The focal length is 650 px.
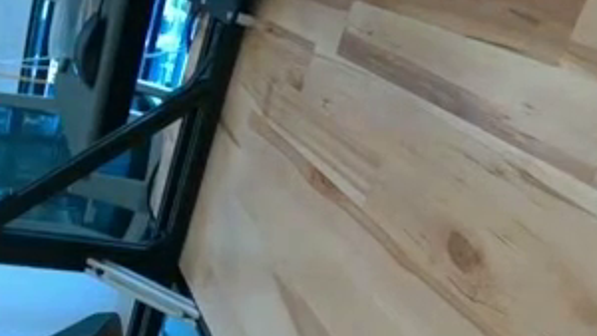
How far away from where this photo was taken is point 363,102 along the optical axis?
486 mm

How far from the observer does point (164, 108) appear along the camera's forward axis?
2.550 ft

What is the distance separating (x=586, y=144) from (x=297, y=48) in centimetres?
34.7

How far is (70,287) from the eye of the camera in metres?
3.42

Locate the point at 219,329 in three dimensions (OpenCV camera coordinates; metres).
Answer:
(-0.082, 0.169, 0.663)

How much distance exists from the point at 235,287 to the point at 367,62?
0.28m

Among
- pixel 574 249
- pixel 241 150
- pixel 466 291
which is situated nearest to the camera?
pixel 574 249

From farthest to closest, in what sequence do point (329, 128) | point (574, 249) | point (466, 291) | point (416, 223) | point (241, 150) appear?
1. point (241, 150)
2. point (329, 128)
3. point (416, 223)
4. point (466, 291)
5. point (574, 249)

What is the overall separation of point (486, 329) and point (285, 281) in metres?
0.24

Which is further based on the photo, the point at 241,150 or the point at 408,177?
the point at 241,150

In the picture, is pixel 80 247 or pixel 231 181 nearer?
pixel 231 181

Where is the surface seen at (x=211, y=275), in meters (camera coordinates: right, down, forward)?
(-0.095, 0.119, 0.706)

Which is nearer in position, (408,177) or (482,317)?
(482,317)

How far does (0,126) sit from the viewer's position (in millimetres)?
2410

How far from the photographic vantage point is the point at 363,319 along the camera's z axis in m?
0.43

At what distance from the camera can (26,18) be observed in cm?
274.8

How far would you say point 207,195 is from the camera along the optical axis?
0.76 meters

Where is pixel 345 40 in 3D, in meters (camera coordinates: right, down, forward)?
(0.038, -0.100, 0.527)

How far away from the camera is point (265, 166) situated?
627 millimetres

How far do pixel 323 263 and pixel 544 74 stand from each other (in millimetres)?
229

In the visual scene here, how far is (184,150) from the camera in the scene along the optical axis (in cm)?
81.3

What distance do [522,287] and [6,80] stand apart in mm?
2900

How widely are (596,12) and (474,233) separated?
0.416 feet
